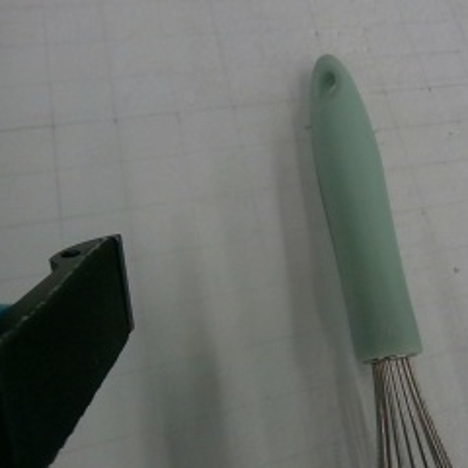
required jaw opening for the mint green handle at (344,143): 0.022 metres
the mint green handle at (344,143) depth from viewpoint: 0.157 metres
